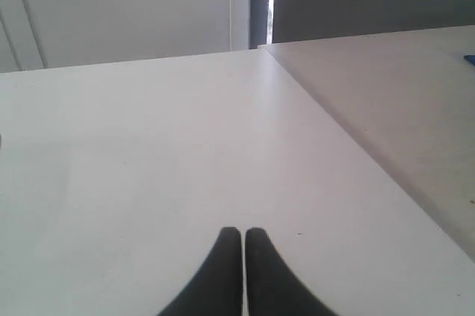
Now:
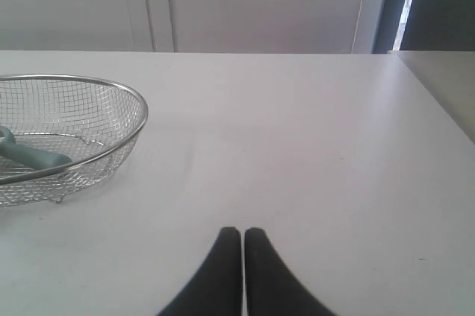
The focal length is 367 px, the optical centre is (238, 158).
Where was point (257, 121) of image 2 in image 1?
[138, 132]
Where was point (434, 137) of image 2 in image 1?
[304, 123]
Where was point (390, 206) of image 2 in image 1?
[272, 194]
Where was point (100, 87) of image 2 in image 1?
out of view
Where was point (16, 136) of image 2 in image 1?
out of view
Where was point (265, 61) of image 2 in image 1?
[142, 69]
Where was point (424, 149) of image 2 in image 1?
[297, 135]
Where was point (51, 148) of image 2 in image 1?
out of view
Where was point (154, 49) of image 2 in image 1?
[19, 69]
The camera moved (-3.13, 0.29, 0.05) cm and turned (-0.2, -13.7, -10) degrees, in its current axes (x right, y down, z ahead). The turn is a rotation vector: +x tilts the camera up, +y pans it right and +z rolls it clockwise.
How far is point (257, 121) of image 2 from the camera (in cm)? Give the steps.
Match in image 1: (138, 132)
Lens distortion: small
Corrected for the turn = (138, 132) rotated by (0.2, 13.7, 10) degrees = (234, 123)
Parallax in x = 234 - 257 = -23 px
Pixels from centre = 234 - 238 = -4 px
Depth = (focal length · move right - pixels from centre · move ahead) / parallax = (367 · (-3.13) - (-4) · 0.05) / (-23) = (-1148.71 - (-0.2)) / (-23) = -1148.51 / (-23) = 49.9 cm
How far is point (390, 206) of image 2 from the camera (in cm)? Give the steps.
Match in image 1: (272, 194)
Lens distortion: small
Corrected for the turn = (272, 194) rotated by (0.2, 13.7, 10) degrees = (357, 208)
Parallax in x = 357 - 390 = -33 px
Pixels from centre = 357 - 238 = 119 px
Depth = (focal length · move right - pixels from centre · move ahead) / parallax = (367 · (-3.13) - 119 · 0.05) / (-33) = (-1148.71 - 5.95) / (-33) = -1154.66 / (-33) = 35.0 cm
